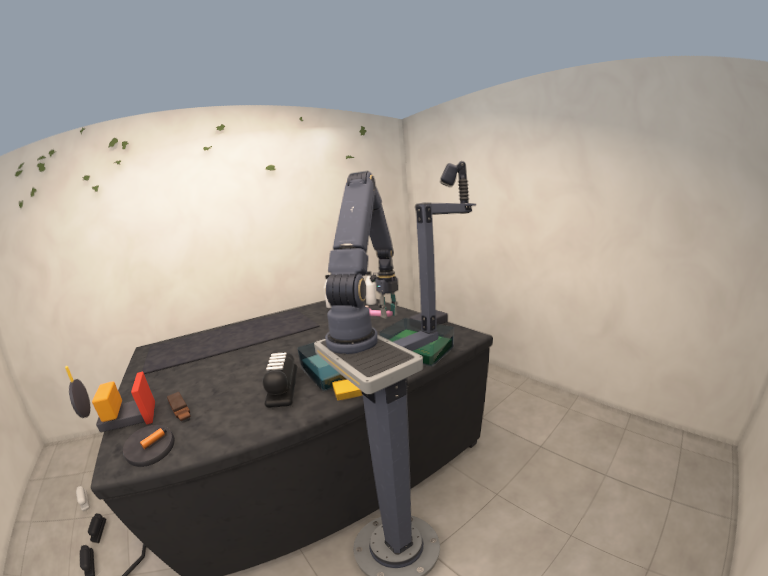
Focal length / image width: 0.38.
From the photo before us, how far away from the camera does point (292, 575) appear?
0.74 m

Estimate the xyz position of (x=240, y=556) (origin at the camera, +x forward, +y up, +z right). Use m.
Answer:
(0.686, -1.032, -0.551)

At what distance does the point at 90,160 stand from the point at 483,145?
2944 millimetres

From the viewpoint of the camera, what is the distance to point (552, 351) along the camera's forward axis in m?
1.89

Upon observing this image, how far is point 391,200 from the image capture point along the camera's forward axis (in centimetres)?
272.7

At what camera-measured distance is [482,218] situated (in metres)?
2.19

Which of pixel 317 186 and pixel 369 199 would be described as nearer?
pixel 369 199

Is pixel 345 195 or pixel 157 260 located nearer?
pixel 345 195

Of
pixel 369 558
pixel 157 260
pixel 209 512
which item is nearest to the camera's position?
pixel 209 512

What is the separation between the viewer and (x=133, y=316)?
60.78 inches

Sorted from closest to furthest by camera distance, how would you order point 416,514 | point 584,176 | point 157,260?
1. point 416,514
2. point 584,176
3. point 157,260

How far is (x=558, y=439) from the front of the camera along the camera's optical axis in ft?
4.54

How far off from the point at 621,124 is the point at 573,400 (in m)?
1.87

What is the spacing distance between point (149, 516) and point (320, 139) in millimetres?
2598

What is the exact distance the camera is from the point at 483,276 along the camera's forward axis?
2.31 metres

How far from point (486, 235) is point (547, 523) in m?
1.99

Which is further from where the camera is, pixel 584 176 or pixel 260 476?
pixel 584 176

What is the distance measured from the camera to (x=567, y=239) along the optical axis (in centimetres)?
165.6

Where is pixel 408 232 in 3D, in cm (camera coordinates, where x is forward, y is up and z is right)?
(291.4, 56.1, 24.8)

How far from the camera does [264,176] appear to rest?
78.41 inches

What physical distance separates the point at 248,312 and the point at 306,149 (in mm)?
1383

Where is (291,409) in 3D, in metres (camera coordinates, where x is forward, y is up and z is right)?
(0.874, -0.400, -0.305)

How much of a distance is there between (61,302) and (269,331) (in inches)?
66.68
